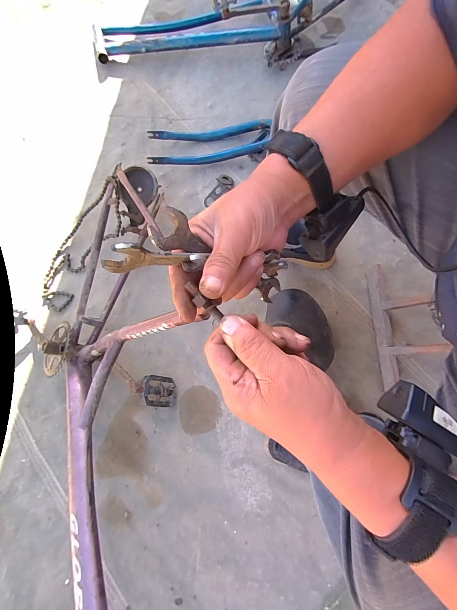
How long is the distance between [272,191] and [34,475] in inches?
31.63

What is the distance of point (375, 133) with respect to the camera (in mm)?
238

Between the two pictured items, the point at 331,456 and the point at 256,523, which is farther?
the point at 256,523

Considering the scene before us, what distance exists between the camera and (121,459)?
0.654 metres

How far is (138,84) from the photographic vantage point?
914 millimetres

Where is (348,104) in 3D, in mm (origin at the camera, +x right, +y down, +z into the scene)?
(98, -165, 231)

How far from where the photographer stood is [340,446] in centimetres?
18.8

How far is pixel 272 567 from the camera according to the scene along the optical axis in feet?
1.976

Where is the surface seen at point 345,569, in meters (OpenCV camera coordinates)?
(0.124, 0.279, 0.297)

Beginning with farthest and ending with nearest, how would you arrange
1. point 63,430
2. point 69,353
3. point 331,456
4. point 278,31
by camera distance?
point 278,31
point 63,430
point 69,353
point 331,456

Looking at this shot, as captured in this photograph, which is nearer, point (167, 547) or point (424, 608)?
point (424, 608)

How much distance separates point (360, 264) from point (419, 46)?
58.1 cm

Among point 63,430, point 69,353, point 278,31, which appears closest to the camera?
point 69,353

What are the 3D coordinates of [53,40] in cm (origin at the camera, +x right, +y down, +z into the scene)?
(-71.1, -107.7, 114.2)

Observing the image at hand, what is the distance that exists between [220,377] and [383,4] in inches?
52.21

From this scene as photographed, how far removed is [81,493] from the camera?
0.475m

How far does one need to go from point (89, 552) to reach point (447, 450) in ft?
1.664

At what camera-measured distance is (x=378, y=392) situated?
2.199 ft

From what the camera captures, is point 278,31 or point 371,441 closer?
point 371,441

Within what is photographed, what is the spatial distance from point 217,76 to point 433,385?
1.088 meters

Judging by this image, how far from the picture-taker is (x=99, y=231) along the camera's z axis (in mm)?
658

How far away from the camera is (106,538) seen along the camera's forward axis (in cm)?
61.0

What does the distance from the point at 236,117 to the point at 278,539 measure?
1119 millimetres
